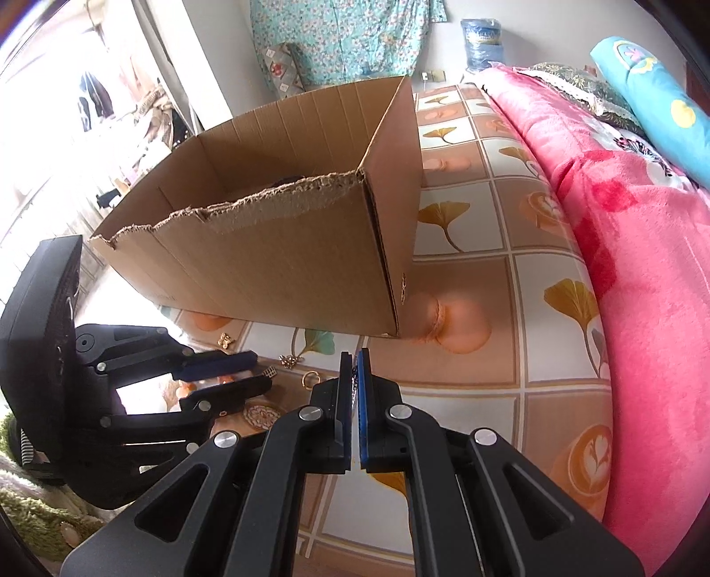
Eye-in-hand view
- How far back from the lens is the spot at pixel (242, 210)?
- 4.1 inches
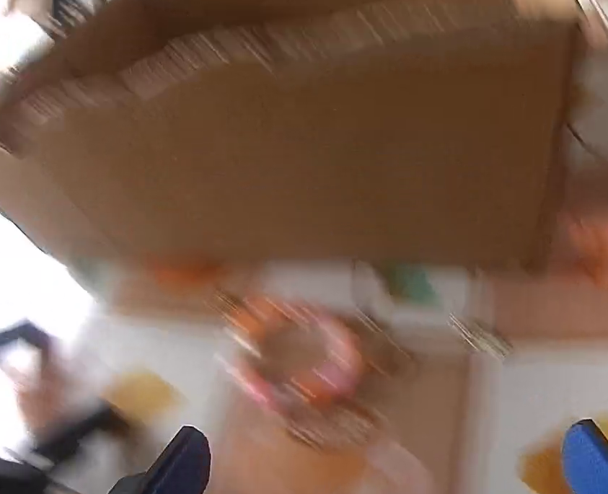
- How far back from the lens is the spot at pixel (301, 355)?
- 6.7 inches
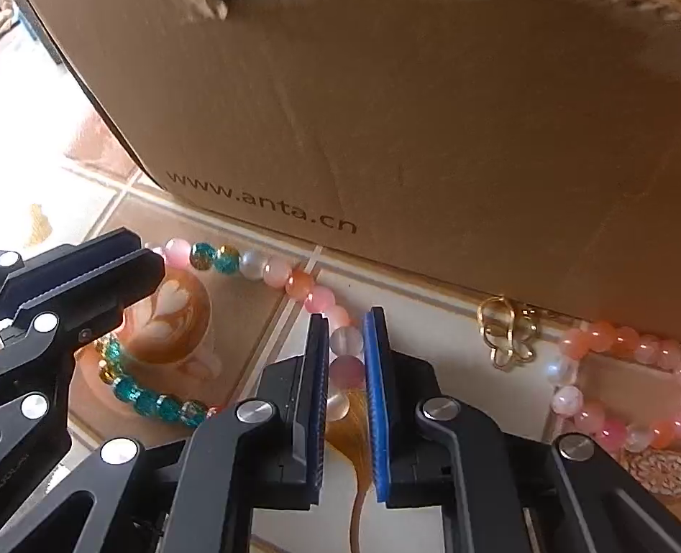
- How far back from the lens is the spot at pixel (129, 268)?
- 4.8 inches
